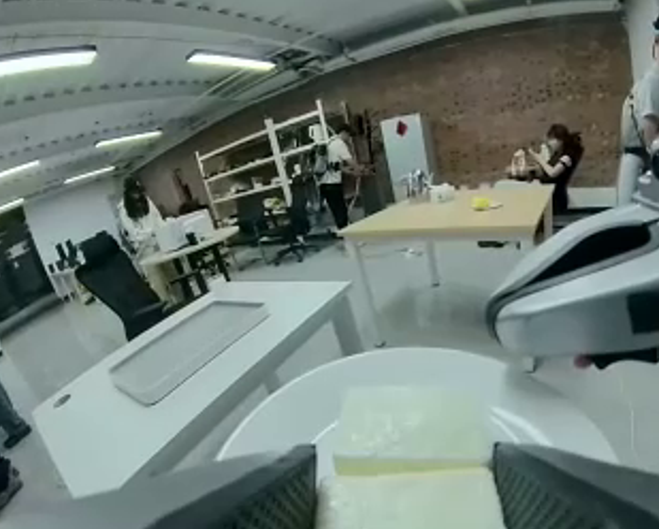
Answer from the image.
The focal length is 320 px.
- Can you tell me which is farther away, pixel x=495, y=26 or pixel x=323, y=54?
- pixel x=323, y=54
- nearer the camera? pixel x=542, y=35 or pixel x=404, y=22
- pixel x=542, y=35
- So how far is pixel x=495, y=26 from pixel x=542, y=35?
- 56 cm
- distance camera pixel x=602, y=54
- 245 cm
- Report the depth value at pixel x=585, y=75.
- 265 cm
